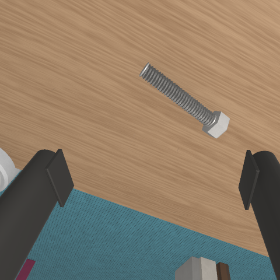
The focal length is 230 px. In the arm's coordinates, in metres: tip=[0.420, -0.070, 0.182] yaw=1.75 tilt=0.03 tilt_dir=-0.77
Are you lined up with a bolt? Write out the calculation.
Bolt: pixel (185, 101)
Where the gripper would land: (168, 71)
Gap right in the image ≈ 0.017 m
Gap up in the image ≈ -0.022 m
Image right, in the arm's axes = (cos(yaw), sin(yaw)) = (cos(1.75), sin(1.75)) = (-0.178, 0.984)
Image up, in the arm's axes = (-sin(yaw), cos(yaw)) = (-0.984, -0.178)
Move = gap right × image right + gap up × image up = 0.017 × (-0.178, 0.984) + (-0.022) × (-0.984, -0.178) = (0.019, 0.021) m
Target = tip + move = (0.420, -0.070) + (0.019, 0.021) = (0.439, -0.049) m
Length of the move = √(0.019² + 0.021²) = 0.028 m
Lined up (within 0.02 m)? 0.028 ≥ 0.02, so no
